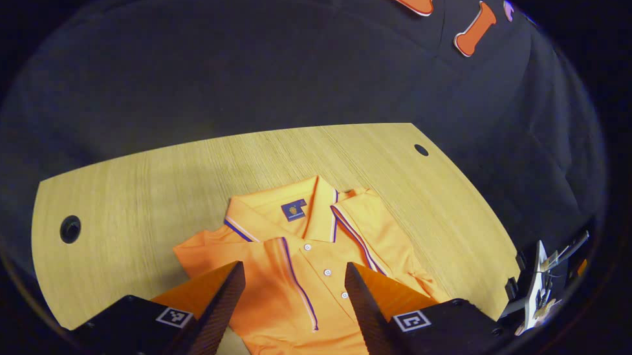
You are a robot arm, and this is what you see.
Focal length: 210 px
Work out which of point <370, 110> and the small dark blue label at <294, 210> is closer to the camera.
The small dark blue label at <294, 210>

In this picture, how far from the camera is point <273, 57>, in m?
0.263 m

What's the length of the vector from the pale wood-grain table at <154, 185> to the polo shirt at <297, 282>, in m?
0.273 m

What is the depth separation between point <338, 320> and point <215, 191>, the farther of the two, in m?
0.090 m

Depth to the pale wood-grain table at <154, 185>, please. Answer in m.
0.257 m

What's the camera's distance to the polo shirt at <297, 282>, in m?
0.225 m

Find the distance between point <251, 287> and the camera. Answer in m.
0.205 m

